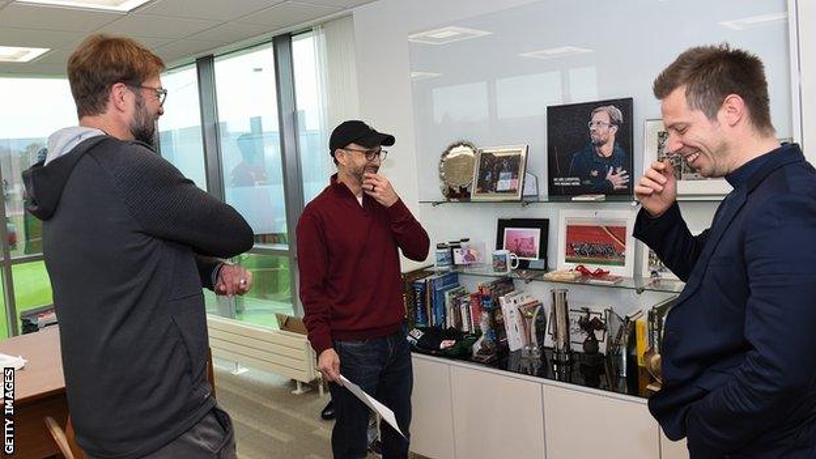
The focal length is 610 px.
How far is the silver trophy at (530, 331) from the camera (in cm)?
304.5
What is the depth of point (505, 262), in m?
3.164
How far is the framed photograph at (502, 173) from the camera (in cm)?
314.8
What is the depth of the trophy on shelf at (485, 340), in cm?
311.3
